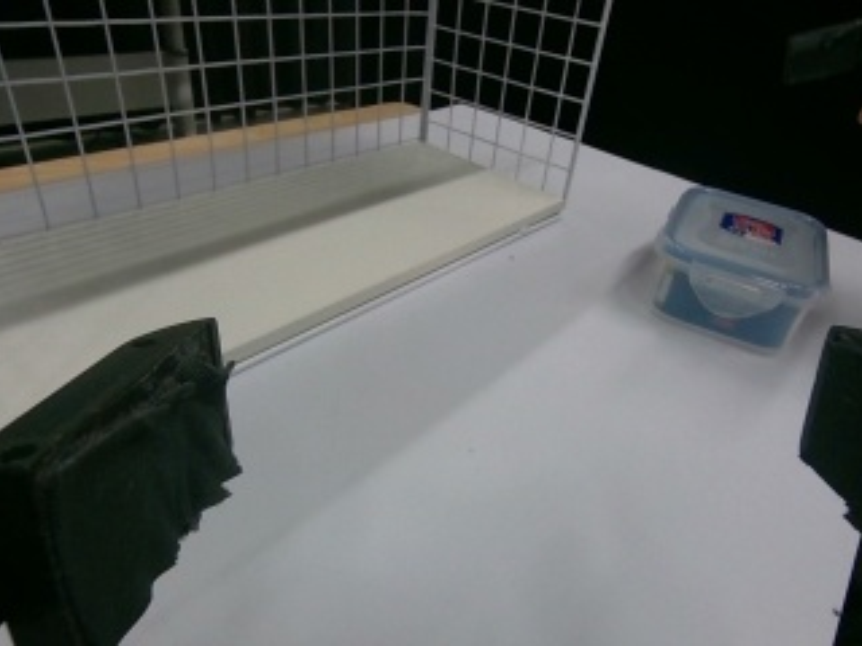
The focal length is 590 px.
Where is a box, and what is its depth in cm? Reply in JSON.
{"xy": [742, 265], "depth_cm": 31.7}
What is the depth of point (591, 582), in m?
0.204
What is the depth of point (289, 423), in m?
0.249
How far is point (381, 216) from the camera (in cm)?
39.3
